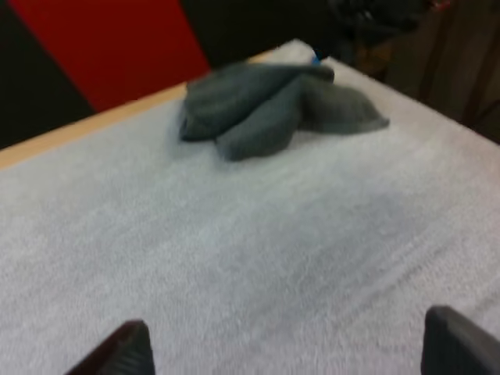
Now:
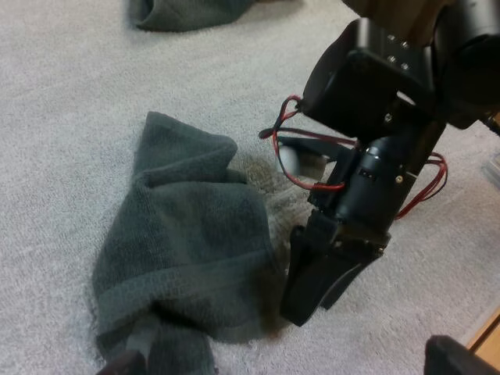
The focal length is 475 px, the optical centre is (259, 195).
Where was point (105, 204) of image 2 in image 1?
[204, 325]
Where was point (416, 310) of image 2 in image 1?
out of view
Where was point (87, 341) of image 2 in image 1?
out of view
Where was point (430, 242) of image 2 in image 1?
out of view
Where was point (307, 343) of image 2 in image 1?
out of view
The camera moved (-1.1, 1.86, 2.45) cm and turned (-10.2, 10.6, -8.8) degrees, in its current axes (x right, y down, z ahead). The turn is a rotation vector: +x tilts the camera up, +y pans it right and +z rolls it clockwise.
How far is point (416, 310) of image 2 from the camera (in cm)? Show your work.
Same point in image 1: out of view, so can't triangulate
Estimated depth ≈ 44.1 cm
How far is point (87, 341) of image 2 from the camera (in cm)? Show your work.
Same point in image 1: out of view, so can't triangulate
Estimated depth ≈ 35.4 cm
